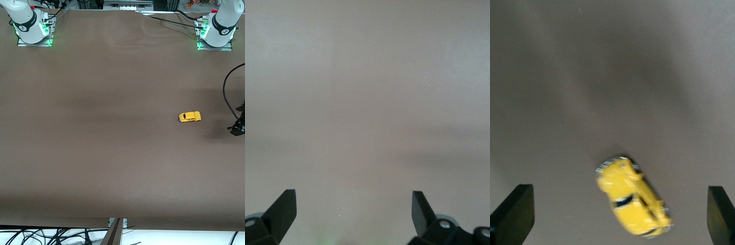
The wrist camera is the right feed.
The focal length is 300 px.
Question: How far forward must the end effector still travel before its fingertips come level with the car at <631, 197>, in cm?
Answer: approximately 15.8cm

